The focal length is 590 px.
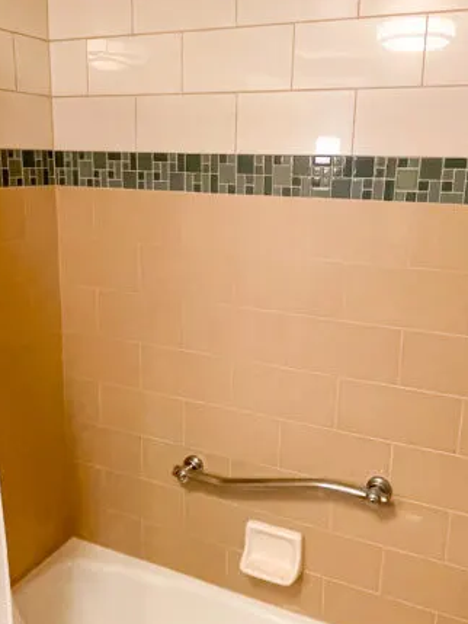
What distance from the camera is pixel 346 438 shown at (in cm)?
146

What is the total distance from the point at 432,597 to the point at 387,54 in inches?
49.6

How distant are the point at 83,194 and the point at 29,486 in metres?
0.85

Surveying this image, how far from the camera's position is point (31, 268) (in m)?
1.62

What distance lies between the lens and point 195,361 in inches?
63.1

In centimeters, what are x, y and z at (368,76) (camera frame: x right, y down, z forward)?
(29, -50, 127)

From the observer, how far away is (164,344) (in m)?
1.64

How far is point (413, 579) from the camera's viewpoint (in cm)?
145

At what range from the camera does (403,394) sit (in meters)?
1.37

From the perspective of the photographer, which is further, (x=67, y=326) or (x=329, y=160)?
(x=67, y=326)

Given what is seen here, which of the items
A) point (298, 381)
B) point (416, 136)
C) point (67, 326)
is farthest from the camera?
point (67, 326)

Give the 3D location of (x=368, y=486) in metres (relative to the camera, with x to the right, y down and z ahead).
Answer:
(0.33, 0.42, 1.42)

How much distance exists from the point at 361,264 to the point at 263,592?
0.97m

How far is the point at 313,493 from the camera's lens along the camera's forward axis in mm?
1524

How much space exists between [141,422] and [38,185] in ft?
2.35

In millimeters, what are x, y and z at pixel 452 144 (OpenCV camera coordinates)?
(453, -343, 1223)

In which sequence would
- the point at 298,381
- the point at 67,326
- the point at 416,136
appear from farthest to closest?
the point at 67,326 > the point at 298,381 > the point at 416,136

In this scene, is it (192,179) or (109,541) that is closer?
(192,179)

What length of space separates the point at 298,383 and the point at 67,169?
860mm

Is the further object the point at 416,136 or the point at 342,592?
the point at 342,592

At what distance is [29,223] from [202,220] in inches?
18.6

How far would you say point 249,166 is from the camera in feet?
4.66

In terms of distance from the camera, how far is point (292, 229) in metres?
1.41
